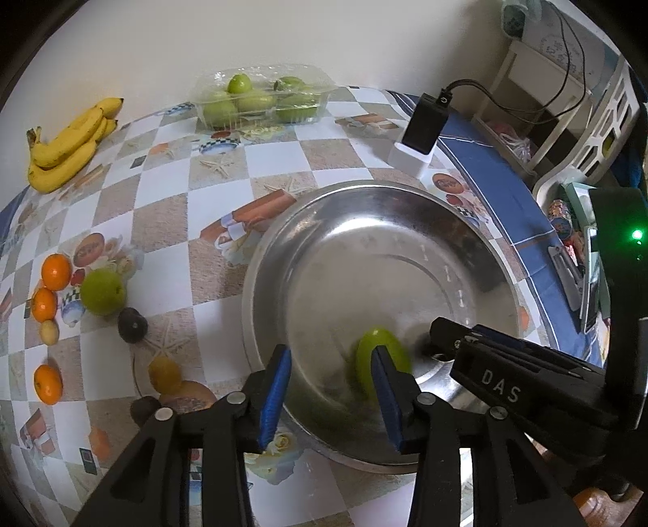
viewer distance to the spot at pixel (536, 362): 7.1 centimeters
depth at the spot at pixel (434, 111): 20.0 centimeters
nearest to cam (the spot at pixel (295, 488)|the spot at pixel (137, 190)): The spot at pixel (295, 488)
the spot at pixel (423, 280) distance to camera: 21.5 centimeters
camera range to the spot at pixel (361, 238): 22.0 centimeters
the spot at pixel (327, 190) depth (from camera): 19.5 centimeters
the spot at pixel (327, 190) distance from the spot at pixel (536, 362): 18.6 centimeters
